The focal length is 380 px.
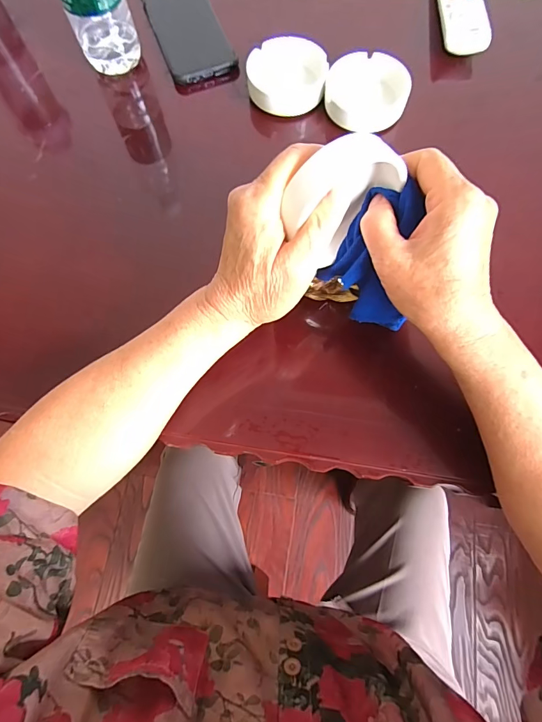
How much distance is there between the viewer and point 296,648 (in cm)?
29.7

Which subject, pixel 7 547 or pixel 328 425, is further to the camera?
pixel 328 425

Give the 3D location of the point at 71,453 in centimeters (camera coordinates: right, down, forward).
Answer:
(-13.4, 6.3, 25.8)

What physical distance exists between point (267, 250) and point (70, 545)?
250 mm

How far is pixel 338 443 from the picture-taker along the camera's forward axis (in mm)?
308

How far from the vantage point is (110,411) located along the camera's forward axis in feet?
0.858

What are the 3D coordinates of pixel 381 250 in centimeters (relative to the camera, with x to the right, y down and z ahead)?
(7.0, -7.0, 24.2)

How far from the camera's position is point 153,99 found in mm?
493

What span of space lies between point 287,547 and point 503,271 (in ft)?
2.725

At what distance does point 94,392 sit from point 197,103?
0.463 meters

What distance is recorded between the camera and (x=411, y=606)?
1.606 ft

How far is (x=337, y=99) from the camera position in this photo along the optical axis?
1.316 feet

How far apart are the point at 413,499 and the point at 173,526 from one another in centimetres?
34.2

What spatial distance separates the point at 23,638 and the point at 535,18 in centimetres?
74.5

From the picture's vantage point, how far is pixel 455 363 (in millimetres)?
242

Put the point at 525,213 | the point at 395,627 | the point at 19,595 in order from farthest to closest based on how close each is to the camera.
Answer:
the point at 395,627 → the point at 525,213 → the point at 19,595

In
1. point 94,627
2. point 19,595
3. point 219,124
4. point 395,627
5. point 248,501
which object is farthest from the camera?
point 248,501

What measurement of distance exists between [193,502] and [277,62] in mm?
548

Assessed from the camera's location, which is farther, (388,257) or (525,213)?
(525,213)

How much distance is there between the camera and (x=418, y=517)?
0.536 m

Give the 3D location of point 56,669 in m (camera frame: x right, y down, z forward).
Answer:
(-0.118, 0.170, 0.210)

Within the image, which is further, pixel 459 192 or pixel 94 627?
pixel 94 627

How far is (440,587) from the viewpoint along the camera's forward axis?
0.508 metres
